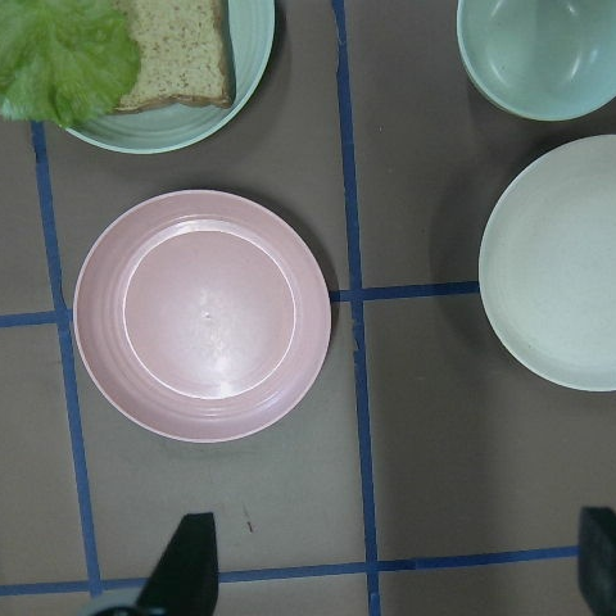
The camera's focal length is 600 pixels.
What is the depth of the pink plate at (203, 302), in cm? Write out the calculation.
Actual size: about 20.3 cm
Opposite edges: (75, 315), (329, 315)
Apparent size = 329 - 75 = 254 px
Depth = focal length * actual size / apparent size = 600 * 20.3 / 254 = 48.0 cm
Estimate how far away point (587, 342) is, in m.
0.493
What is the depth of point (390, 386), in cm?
50.4
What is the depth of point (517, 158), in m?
0.480
